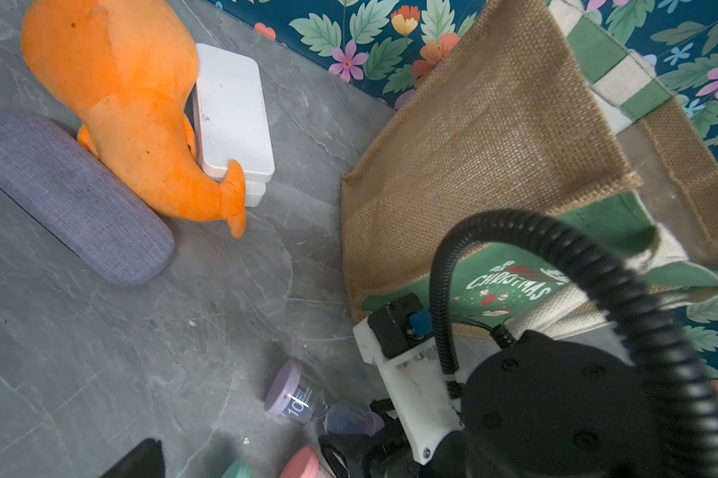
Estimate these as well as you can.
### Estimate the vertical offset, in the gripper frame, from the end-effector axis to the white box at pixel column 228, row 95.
up: 10.1 centimeters

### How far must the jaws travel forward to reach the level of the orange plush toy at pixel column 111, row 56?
21.1 centimeters

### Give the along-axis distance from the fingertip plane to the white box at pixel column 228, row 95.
28.0 centimeters

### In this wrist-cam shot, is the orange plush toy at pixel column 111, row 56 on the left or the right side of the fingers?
left

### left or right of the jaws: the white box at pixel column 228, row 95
left

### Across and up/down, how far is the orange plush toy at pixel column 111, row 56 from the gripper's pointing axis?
left: 15.4 centimeters and up: 12.2 centimeters

